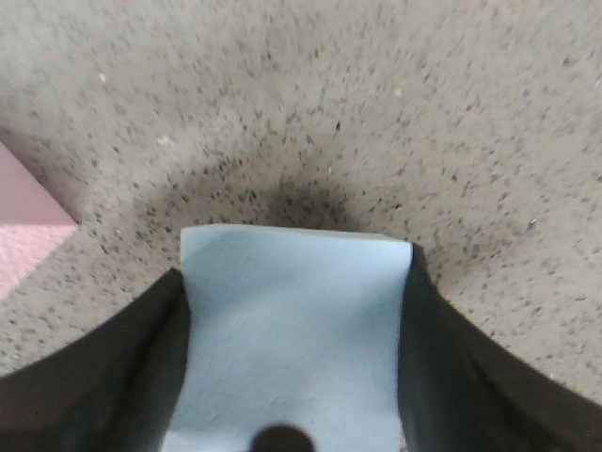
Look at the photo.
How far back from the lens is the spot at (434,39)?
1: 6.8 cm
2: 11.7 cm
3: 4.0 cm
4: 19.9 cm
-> 4: 19.9 cm
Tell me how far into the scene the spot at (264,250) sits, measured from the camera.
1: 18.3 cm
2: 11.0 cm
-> 2: 11.0 cm
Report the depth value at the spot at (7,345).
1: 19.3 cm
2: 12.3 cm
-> 1: 19.3 cm
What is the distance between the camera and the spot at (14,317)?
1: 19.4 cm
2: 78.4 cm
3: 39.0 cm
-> 1: 19.4 cm
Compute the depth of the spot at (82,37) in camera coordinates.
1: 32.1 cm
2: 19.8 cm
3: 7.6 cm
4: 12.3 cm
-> 2: 19.8 cm
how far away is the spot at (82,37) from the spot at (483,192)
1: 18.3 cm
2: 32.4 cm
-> 1: 18.3 cm
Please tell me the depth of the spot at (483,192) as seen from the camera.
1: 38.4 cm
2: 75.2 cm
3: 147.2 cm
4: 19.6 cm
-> 4: 19.6 cm
